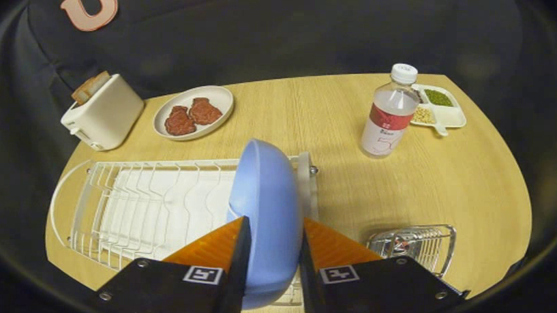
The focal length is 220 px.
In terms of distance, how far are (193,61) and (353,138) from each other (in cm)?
46.3

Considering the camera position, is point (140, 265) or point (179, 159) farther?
point (179, 159)

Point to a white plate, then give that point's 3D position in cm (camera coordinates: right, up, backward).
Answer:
(193, 112), at (-18.5, 10.9, -45.7)

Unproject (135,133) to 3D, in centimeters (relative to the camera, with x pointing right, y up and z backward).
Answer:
(-35.8, 6.2, -47.5)

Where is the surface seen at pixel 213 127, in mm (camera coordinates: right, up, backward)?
(-128, 65, -420)

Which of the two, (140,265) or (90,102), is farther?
(90,102)

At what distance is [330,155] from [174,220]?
288 millimetres

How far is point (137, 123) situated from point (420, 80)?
74.1 centimetres

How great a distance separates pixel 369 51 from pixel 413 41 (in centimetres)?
13.2

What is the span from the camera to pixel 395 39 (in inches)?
16.60

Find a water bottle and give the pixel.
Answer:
(390,111)

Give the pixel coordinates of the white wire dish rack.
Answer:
(144, 203)

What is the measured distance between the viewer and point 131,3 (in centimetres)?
32.7

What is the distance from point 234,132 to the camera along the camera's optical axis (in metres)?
0.425

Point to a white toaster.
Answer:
(104, 111)

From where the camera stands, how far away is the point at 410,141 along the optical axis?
357mm

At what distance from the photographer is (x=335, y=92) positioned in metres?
0.455

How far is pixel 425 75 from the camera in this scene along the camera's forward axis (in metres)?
0.457

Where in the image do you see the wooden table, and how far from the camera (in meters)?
(328, 123), 0.408 meters

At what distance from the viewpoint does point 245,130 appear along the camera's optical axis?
42.5 cm

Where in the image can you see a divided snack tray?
(438, 105)

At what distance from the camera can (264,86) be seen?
0.499m

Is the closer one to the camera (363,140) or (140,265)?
(140,265)
